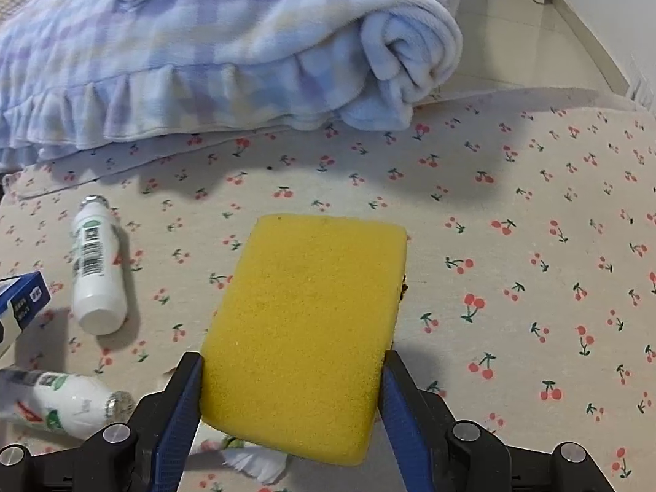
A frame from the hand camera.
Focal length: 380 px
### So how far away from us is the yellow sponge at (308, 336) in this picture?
Approximately 116 mm.

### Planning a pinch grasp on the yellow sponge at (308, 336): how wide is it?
Approximately 59 mm.

